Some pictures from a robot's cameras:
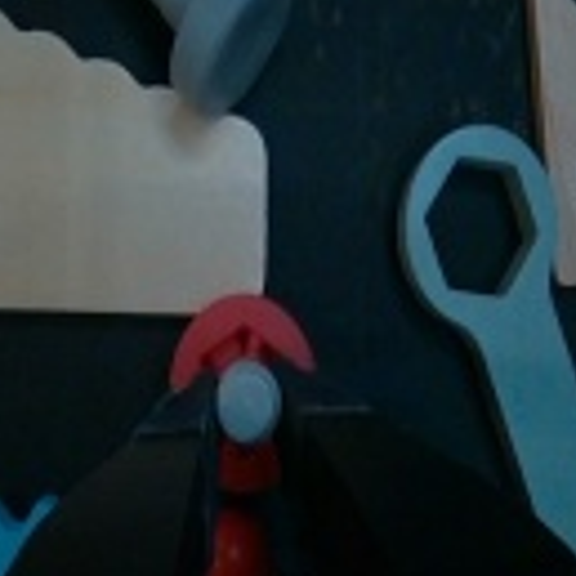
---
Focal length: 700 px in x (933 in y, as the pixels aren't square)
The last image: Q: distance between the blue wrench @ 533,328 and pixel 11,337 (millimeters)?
132 millimetres

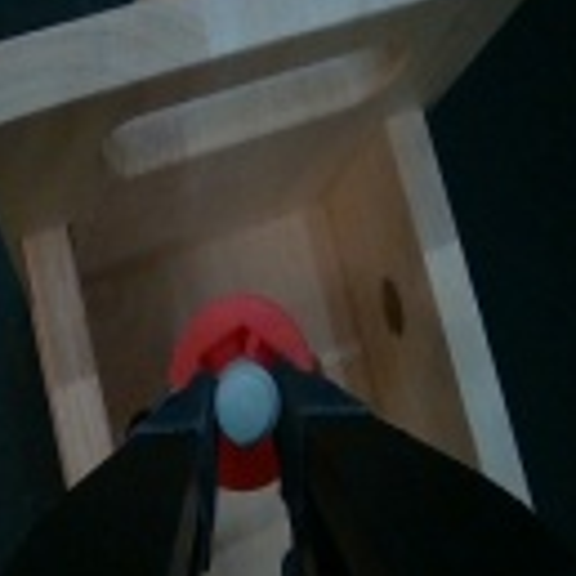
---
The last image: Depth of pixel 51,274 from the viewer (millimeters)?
179 millimetres

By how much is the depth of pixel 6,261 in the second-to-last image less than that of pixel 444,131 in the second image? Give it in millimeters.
121 millimetres

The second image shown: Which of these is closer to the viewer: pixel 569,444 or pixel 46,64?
pixel 46,64

